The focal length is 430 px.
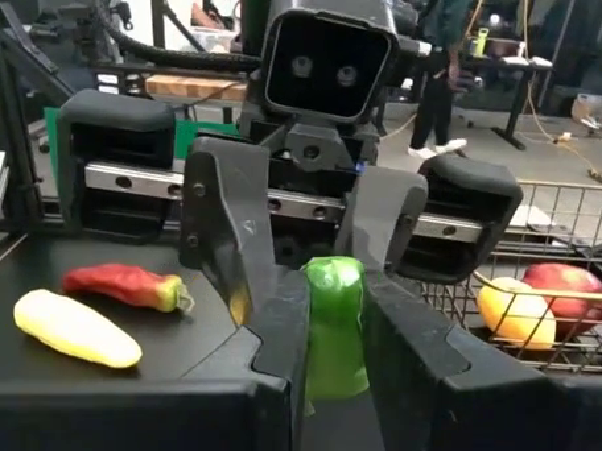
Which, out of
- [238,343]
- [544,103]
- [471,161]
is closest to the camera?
[238,343]

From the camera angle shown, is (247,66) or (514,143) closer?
(247,66)

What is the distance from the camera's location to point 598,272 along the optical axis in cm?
53.3

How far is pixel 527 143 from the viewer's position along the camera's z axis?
388.4cm

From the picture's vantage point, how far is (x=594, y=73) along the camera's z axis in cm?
404.3

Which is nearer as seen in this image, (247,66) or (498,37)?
(247,66)

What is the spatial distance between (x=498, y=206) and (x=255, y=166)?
0.109m

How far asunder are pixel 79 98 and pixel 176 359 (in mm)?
271

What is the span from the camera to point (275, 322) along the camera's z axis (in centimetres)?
7.6

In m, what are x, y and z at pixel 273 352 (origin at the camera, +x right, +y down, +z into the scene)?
(-0.004, 0.019, 0.066)

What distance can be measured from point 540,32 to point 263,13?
15.373 feet

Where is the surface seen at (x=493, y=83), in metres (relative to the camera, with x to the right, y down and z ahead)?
(1.810, -1.340, 4.010)

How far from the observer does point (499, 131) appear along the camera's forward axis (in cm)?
409.7

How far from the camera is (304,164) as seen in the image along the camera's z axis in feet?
0.570

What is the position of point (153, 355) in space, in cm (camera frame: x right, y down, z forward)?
(-12.7, 11.2, 37.0)

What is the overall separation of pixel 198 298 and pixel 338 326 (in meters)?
0.365

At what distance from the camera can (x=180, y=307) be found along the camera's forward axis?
1.376 feet

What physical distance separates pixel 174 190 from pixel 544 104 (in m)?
4.883

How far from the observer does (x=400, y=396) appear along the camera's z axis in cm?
7.5

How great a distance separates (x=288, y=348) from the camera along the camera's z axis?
2.66 inches

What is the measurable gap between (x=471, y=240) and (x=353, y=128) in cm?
7.3

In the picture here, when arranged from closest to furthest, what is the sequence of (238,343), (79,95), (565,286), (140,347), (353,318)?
(238,343)
(353,318)
(79,95)
(140,347)
(565,286)

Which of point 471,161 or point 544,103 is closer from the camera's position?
point 471,161
